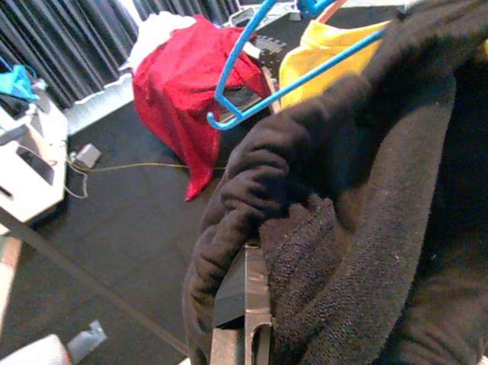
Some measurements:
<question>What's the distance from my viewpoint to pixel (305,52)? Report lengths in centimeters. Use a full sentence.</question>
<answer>Seen from the camera, pixel (305,52) lies at a depth of 31.9 cm.</answer>
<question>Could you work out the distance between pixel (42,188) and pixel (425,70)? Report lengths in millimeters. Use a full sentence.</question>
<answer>distance from pixel (42,188) to pixel (425,70) is roughly 1567 mm</answer>
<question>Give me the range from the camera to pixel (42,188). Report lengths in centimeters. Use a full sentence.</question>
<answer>Pixel (42,188) sits 134.7 cm from the camera.</answer>
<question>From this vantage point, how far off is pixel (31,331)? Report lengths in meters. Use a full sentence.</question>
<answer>The depth of pixel (31,331) is 1.100 m.</answer>
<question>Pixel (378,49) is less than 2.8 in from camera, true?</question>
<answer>no</answer>
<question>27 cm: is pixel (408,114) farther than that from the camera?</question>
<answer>no</answer>
